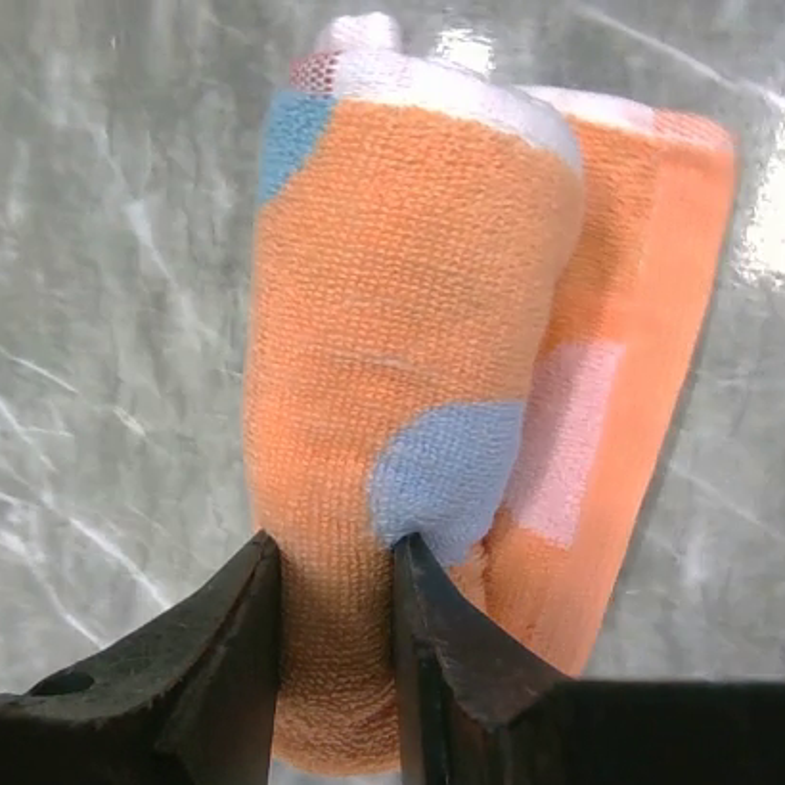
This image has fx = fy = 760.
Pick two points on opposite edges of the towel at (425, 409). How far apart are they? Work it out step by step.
Real span ≈ 12.4 cm
Opposite edges: (314, 770), (524, 89)
Span in the image = sqrt((524 - 314)^2 + (770 - 89)^2) = 713 px
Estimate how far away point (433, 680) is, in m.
0.077
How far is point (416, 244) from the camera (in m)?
0.113
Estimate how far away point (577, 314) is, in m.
0.147
